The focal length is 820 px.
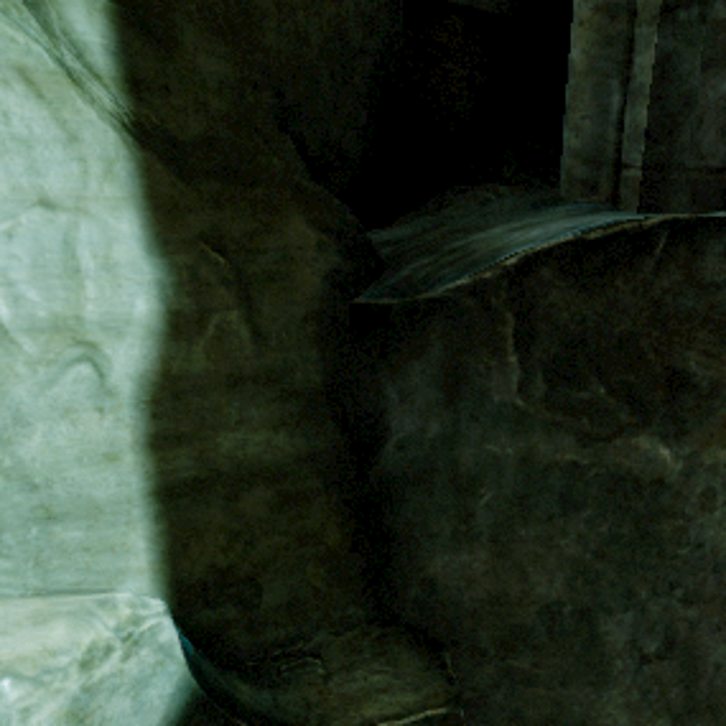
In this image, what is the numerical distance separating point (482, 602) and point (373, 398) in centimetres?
44

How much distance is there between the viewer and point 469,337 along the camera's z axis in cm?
142

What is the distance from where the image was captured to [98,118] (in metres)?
1.34

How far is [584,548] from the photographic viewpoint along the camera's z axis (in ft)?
4.71

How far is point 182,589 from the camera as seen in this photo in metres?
1.36

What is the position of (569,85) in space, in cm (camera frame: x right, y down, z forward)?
(46, -60, 181)

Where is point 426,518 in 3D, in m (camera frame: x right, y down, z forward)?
(0.12, 0.29, 1.48)

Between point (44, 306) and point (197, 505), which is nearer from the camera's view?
point (44, 306)

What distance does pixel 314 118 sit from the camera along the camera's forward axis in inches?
65.4

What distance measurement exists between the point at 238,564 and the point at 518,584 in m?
0.51

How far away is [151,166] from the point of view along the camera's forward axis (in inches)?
53.6

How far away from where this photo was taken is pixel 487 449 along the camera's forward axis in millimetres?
1433

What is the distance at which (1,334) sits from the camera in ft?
4.11

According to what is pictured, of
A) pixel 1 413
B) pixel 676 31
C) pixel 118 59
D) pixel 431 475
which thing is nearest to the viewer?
pixel 1 413

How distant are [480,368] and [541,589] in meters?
0.44

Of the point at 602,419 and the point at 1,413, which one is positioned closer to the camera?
the point at 1,413

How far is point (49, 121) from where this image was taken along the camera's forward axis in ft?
4.26

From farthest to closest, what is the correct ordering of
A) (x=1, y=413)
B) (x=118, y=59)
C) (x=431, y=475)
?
1. (x=431, y=475)
2. (x=118, y=59)
3. (x=1, y=413)

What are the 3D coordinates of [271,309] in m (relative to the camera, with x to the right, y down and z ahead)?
(-0.14, -0.08, 1.45)

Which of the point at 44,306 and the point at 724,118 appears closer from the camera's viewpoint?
the point at 44,306

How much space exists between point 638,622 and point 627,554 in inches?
5.8

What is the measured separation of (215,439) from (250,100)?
0.60m

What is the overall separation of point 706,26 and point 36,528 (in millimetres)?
1418
